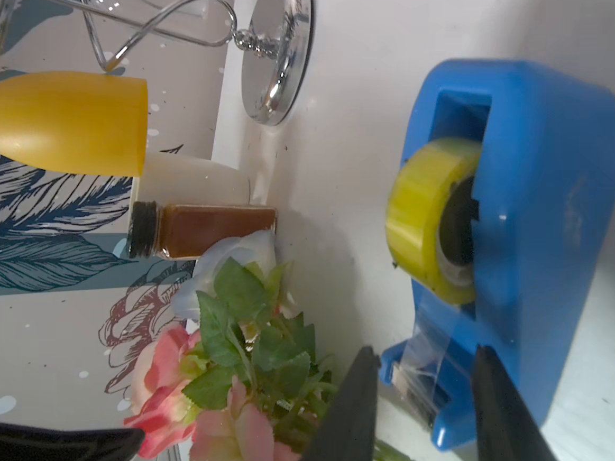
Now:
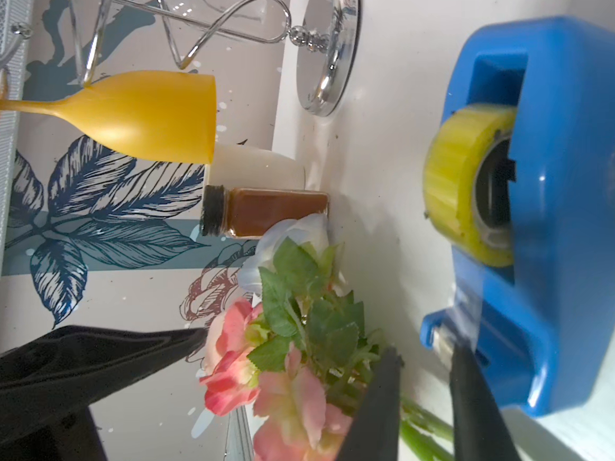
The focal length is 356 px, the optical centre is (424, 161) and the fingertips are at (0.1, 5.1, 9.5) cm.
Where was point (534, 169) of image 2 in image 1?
[496, 209]
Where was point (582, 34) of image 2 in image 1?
[541, 80]
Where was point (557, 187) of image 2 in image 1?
[518, 226]
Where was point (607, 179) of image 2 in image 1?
[565, 218]
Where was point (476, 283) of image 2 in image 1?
[438, 319]
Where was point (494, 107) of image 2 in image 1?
[457, 144]
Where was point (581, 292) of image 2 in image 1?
[539, 323]
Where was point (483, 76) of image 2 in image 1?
[446, 110]
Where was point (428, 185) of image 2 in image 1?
[391, 221]
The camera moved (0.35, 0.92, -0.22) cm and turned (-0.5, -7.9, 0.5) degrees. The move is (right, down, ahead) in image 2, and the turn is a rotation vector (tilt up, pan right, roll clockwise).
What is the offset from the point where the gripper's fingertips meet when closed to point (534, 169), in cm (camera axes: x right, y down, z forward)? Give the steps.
In image 1: (496, 209)
Lens distortion: small
Without the rotation = (496, 209) rotated by (0.5, 7.9, -0.5) degrees = (549, 207)
Disparity in y = 207 - 169 = 38 px
Pixels from centre = 207 - 161 = 46 px
Depth = (focal length × move down - pixels from centre × move ahead) / disparity = (356 × 0.92 - 46 × (-0.22)) / 38 = (327.52 - (-10.12)) / 38 = 337.64 / 38 = 8.9 cm
Right of the camera = (x - centre x) × depth / focal length = (534 - 424) × 8.9 / 356 = 2.8 cm
Down from the camera = (y - centre y) × depth / focal length = (169 - 161) × 8.9 / 356 = 0.2 cm
From the fingertips = (right, down, depth) - fingertips = (2.8, 0.2, 8.9) - (0.1, 5.1, 9.5) = (2.7, -4.9, -0.6) cm
If I closed now, would that point be between the fingertips? no
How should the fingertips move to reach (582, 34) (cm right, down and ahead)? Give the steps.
In image 1: (541, 80)
Lens distortion: small
Without the rotation = (541, 80) rotated by (0.5, 7.9, -0.5) degrees = (598, 71)
Disparity in y = 71 - 34 = 37 px
Pixels from centre = 71 - 161 = -90 px
Depth = (focal length × move down - pixels from centre × move ahead) / disparity = (356 × 0.92 - (-90) × (-0.22)) / 37 = (327.52 - 19.8) / 37 = 307.72 / 37 = 8.3 cm
Right of the camera ≈ 3.7 cm
Down from the camera ≈ -2.8 cm
From the fingertips = (right, down, depth) - fingertips = (3.7, -2.8, 8.3) - (0.1, 5.1, 9.5) = (3.6, -7.9, -1.2) cm
If I closed now, would that point be between the fingertips? no
